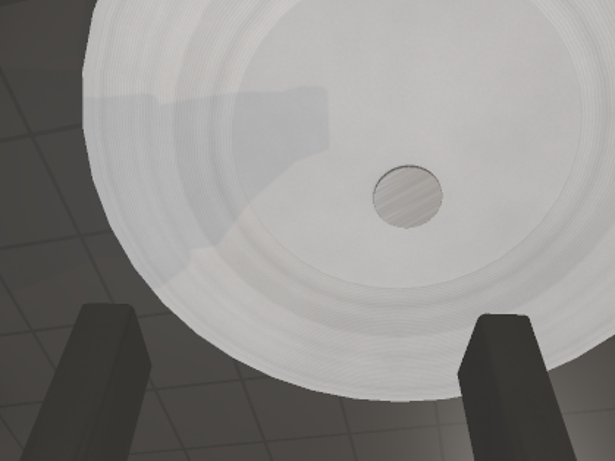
In camera coordinates, the plate @ (364, 84) has a depth of 18.3 centimeters.
Of the coin @ (407, 195) and point (266, 391), the more distant from the viewpoint is point (266, 391).
As far as I can tell, point (286, 2) is 17.1 centimeters from the camera.
Seen from the camera, point (195, 403) lies at a depth of 27.0 centimeters.
